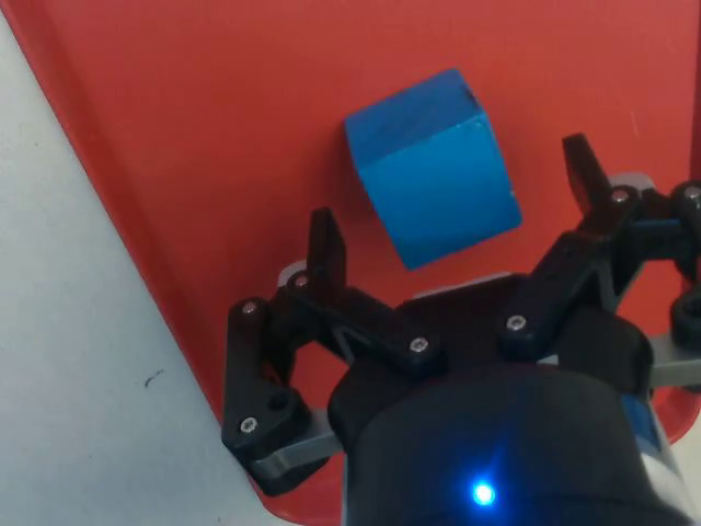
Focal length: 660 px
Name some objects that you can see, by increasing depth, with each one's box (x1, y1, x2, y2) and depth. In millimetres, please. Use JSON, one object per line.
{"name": "blue cube", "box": [345, 70, 521, 268], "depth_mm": 229}
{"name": "red tray", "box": [0, 0, 698, 416], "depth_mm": 270}

